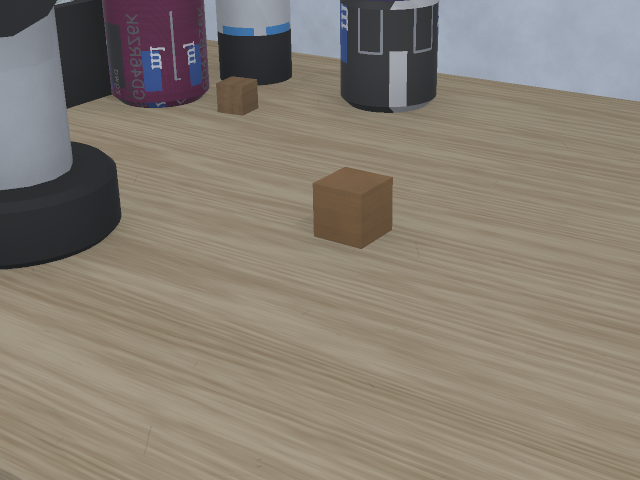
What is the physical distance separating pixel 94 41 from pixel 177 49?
74 millimetres

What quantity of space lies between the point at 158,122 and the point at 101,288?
26.7 cm

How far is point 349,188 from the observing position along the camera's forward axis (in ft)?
1.653

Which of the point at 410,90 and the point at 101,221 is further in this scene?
the point at 410,90

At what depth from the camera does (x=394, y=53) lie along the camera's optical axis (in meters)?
0.704

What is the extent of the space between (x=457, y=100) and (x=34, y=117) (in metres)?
0.362

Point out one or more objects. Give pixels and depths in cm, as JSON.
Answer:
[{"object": "block", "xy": [352, 207], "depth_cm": 50.2}]

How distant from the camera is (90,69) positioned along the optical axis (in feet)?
2.504

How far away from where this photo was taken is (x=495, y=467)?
1.117 ft

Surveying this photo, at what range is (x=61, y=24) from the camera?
0.731 meters

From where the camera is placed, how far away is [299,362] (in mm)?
407

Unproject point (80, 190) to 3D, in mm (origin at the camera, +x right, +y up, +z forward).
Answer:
(-120, 25, 498)

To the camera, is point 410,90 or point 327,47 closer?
point 410,90

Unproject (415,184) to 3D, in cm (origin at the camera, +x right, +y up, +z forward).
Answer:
(5.7, 3.3, 59.2)

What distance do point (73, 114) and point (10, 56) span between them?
268mm

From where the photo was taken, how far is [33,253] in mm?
490

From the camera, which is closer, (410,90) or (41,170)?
(41,170)

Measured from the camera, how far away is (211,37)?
1145 millimetres
